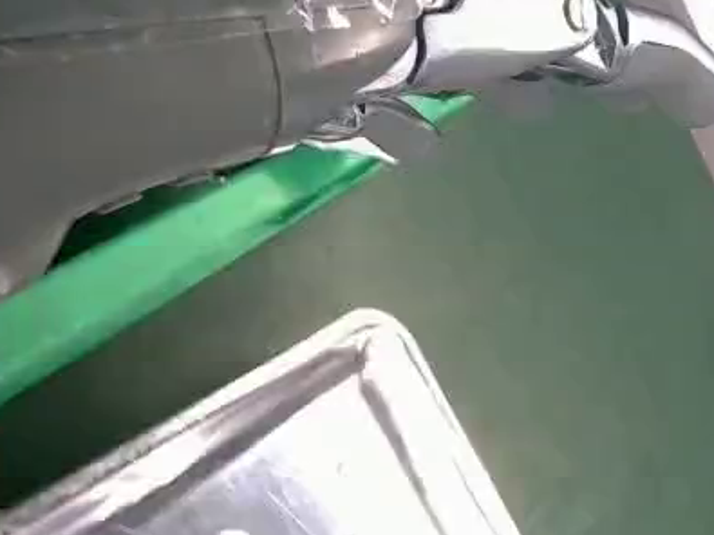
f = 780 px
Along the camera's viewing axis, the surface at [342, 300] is 38 centimeters out.
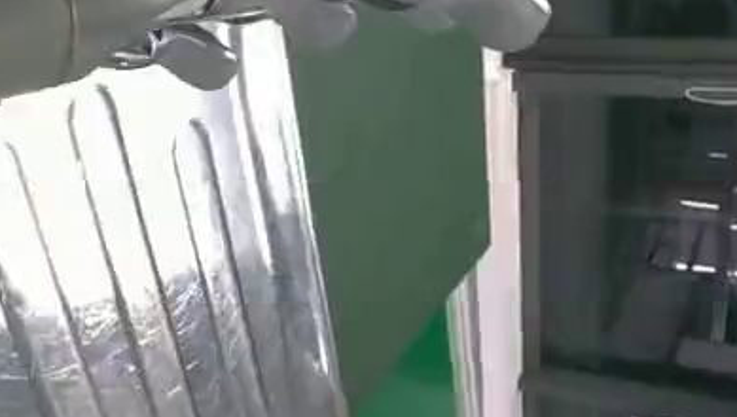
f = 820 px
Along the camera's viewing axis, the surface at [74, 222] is 26 centimeters out.
